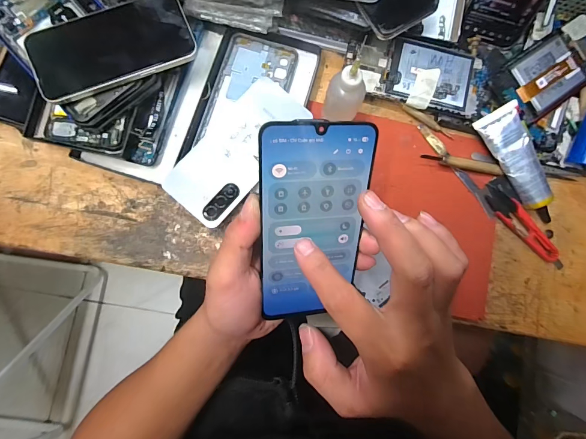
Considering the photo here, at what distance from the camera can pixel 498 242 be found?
0.368 meters

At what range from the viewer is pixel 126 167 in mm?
359

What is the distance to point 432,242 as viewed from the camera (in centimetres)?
19.4

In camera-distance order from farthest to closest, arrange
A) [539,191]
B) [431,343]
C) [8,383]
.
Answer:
[8,383] → [539,191] → [431,343]

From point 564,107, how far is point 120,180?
19.27 inches

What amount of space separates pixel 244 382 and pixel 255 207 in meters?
0.235

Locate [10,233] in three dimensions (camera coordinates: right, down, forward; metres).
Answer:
(-0.274, 0.014, 0.348)

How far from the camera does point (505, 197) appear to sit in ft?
1.191

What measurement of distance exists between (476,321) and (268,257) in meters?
0.253

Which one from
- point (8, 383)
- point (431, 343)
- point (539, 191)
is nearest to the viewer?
point (431, 343)

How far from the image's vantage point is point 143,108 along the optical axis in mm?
345

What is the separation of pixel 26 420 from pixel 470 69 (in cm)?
127.0

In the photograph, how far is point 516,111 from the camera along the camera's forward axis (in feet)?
1.119

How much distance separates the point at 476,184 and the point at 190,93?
1.092 ft

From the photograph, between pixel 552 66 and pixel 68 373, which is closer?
pixel 552 66

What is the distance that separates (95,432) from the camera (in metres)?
0.312

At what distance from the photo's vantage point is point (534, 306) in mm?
360

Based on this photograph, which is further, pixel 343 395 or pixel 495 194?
pixel 495 194

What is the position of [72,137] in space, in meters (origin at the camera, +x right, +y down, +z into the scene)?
(-0.208, -0.078, 0.336)

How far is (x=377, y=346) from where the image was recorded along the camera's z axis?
198 mm

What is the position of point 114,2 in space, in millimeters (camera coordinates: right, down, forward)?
(-177, -218, 351)

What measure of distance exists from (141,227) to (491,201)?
1.229 ft

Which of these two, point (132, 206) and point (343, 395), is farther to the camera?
point (132, 206)
